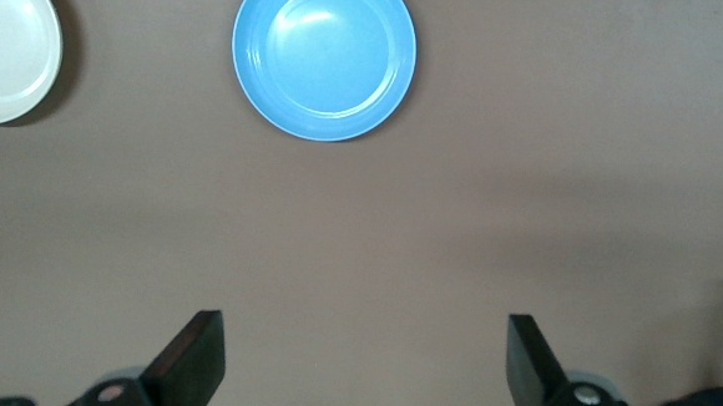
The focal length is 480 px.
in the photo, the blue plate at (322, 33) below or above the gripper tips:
above
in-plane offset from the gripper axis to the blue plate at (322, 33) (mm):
left 74, then up 145
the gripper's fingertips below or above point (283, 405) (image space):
above
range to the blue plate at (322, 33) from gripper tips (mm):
422
